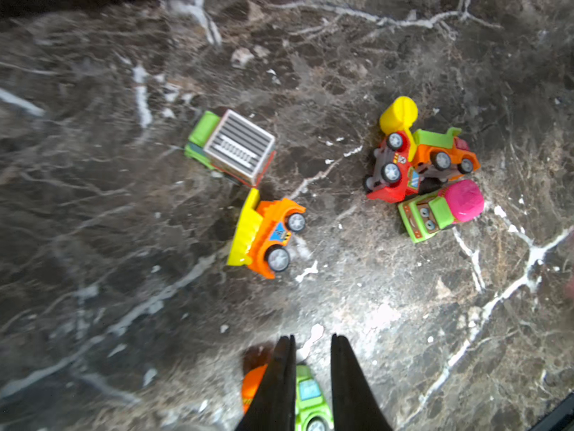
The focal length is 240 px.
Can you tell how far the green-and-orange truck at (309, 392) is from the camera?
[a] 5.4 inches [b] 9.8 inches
[a] 5.4 inches
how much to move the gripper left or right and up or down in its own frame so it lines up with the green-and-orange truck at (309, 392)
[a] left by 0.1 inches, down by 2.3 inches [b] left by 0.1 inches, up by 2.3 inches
[a] left by 0.1 inches, down by 2.3 inches
